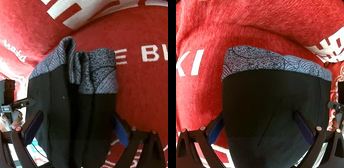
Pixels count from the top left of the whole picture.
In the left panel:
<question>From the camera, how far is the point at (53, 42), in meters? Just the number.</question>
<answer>0.207</answer>
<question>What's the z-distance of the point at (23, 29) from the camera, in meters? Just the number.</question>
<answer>0.135</answer>
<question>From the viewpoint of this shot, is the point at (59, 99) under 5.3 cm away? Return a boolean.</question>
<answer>false</answer>
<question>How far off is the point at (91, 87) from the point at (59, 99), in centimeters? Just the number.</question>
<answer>4.3</answer>
